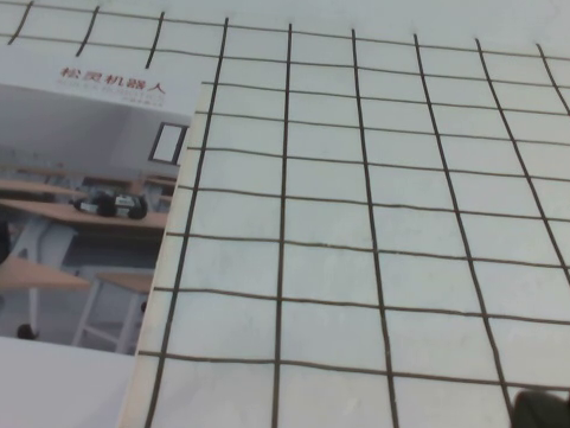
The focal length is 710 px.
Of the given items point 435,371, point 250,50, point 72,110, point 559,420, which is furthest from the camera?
point 250,50

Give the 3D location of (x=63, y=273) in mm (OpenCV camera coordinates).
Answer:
(-103, 27, 328)

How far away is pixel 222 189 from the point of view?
1.308ft

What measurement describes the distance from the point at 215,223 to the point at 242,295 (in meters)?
0.054

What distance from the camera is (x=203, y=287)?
13.28 inches

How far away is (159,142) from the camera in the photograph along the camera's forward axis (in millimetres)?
424

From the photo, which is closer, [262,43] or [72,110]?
[72,110]

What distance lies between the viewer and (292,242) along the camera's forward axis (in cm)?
37.1

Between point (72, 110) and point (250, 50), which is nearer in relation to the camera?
point (72, 110)

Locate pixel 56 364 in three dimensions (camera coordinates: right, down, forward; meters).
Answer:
(-0.094, 0.062, 0.290)

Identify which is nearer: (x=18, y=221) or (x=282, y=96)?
(x=18, y=221)

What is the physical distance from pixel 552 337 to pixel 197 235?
7.12 inches

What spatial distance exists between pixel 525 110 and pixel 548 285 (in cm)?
17.9

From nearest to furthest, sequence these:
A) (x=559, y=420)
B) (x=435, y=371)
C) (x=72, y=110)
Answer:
(x=559, y=420) → (x=435, y=371) → (x=72, y=110)

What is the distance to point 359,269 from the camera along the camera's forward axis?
1.186 feet

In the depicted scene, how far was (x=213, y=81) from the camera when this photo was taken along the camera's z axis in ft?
1.609

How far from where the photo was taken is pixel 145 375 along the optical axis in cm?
29.3

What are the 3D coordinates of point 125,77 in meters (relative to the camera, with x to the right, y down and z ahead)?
(-0.107, -0.091, 0.478)

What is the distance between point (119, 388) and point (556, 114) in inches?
14.53

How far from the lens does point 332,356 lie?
0.315 m

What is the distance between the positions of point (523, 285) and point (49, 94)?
301 millimetres

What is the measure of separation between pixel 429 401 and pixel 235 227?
0.441ft

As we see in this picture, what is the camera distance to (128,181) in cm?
39.0
